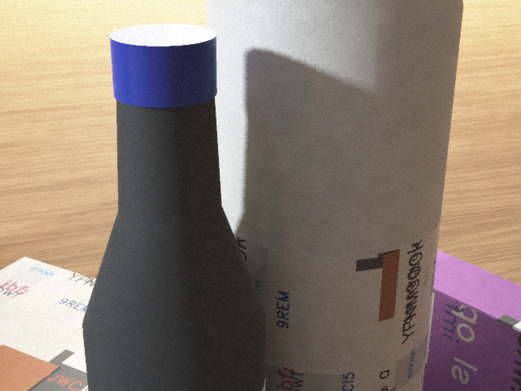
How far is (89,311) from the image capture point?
0.246 meters

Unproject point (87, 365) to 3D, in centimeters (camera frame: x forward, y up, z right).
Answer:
(25.1, -5.4, -5.5)

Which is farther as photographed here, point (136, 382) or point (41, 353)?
point (41, 353)

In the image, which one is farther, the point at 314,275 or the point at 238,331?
the point at 314,275

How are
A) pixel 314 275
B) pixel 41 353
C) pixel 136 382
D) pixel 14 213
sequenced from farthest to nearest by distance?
pixel 14 213 → pixel 41 353 → pixel 314 275 → pixel 136 382

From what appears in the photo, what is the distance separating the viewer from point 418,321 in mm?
290

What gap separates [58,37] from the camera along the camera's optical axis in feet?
4.286

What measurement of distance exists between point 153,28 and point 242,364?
0.344ft

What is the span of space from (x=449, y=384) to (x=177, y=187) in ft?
0.688

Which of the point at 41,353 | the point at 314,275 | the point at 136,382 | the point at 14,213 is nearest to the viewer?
the point at 136,382

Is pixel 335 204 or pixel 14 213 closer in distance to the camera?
pixel 335 204

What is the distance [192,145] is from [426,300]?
0.393 feet

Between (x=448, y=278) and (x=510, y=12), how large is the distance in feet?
4.275

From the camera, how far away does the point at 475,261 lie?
589mm

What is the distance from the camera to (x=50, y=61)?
1150mm

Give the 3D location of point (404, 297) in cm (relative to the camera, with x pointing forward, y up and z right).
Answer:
(27.8, -3.6, 5.1)

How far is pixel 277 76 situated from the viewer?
242 mm

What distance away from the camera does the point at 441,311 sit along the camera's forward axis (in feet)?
1.200

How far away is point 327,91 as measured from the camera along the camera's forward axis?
239 millimetres

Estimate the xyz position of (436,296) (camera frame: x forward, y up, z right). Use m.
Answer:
(0.366, -0.047, 0.082)

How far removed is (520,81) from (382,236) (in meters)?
0.879

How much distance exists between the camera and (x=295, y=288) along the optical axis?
268 millimetres

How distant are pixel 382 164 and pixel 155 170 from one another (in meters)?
0.075
